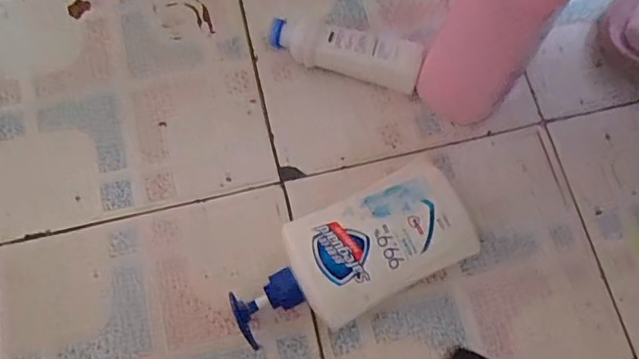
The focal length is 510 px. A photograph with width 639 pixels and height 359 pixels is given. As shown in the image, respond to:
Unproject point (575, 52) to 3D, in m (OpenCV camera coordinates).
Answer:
(0.246, -0.122, 0.487)

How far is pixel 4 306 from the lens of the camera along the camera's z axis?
1.391 feet

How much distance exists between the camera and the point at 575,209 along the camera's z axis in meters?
0.445

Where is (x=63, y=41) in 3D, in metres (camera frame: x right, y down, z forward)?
(-0.242, -0.130, 0.490)

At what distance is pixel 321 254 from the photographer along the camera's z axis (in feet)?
1.261

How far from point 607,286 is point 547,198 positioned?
86 millimetres

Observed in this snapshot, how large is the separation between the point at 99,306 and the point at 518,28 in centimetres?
38.6

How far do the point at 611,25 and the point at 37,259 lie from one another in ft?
1.831

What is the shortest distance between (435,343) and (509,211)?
13.1 cm

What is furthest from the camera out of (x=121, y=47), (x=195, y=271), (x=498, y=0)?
(x=121, y=47)

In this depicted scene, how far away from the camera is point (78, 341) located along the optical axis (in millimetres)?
416

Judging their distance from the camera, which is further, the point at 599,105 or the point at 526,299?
the point at 599,105

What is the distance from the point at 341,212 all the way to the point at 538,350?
0.196 metres

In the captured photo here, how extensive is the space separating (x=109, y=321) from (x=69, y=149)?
0.161 m

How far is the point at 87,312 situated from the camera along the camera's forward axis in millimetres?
424

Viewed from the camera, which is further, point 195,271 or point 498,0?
point 195,271

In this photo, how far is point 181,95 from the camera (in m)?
0.479

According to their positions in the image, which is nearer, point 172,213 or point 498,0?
point 498,0

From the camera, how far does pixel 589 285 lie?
0.423m

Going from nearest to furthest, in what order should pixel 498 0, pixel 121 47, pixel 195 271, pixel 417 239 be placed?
pixel 498 0 → pixel 417 239 → pixel 195 271 → pixel 121 47

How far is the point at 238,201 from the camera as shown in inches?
17.83

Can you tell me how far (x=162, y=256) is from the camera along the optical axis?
0.440 metres

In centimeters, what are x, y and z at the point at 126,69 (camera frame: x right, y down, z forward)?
(-17.8, -10.1, 47.6)
